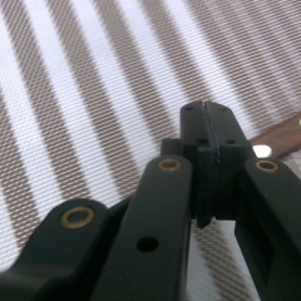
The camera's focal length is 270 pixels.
How far away from the viewer does point [204, 225] sit?
Options: 3.5 inches | 7.0 inches
3.5 inches
Estimate the distance between the camera and point [80, 205].
Options: 5.2 inches | 2.7 inches | 0.8 inches | 1.4 inches
2.7 inches
Length of the straight line joining point [164, 39] and point [204, 225]?
Options: 3.6 inches | 1.8 inches | 0.9 inches
3.6 inches
Check whether the distance from the camera to point [225, 35] is below 10 inches.
Options: Yes | No
Yes
